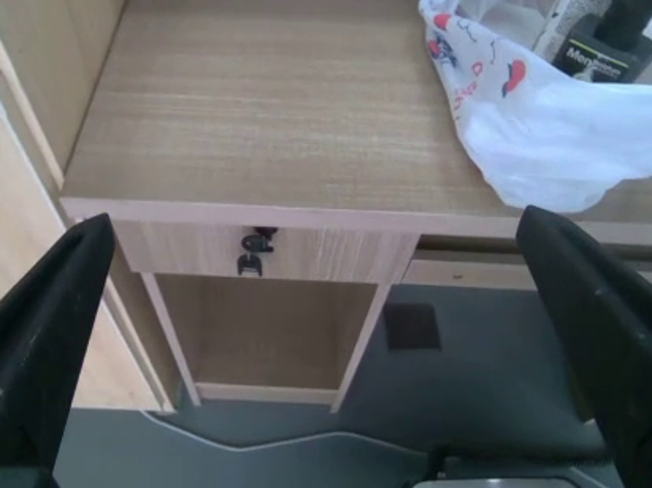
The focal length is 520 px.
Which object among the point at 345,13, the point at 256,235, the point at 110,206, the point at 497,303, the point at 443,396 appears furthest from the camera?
the point at 497,303

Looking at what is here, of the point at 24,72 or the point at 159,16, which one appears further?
the point at 159,16

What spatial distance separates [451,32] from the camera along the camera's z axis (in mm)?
497

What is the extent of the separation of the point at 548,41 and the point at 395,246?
0.221 m

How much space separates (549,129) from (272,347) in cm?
69.6

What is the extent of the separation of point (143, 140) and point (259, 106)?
0.112 metres

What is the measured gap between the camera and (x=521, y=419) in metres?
1.096

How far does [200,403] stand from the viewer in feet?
3.318

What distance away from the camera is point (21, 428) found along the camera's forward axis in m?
0.078

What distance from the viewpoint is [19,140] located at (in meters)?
0.357

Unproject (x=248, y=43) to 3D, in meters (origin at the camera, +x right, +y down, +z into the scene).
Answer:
(-0.082, -0.209, 0.541)

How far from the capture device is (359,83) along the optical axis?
522 millimetres

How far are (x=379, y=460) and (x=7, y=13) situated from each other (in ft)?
3.123

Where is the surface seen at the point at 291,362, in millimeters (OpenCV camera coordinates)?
(-67, 220, 964)

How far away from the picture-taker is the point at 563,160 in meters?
0.409

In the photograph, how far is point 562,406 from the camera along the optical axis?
1.123 m

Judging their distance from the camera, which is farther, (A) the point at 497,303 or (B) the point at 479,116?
(A) the point at 497,303

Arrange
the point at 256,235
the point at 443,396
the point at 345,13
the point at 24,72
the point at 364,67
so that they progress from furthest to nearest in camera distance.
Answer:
the point at 443,396 → the point at 345,13 → the point at 364,67 → the point at 256,235 → the point at 24,72

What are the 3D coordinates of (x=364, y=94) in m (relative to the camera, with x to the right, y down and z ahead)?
(0.035, -0.144, 0.514)

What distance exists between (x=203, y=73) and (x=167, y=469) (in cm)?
77.1

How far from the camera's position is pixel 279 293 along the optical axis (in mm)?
1040

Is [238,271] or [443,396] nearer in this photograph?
[238,271]

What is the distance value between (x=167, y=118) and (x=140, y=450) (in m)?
0.751
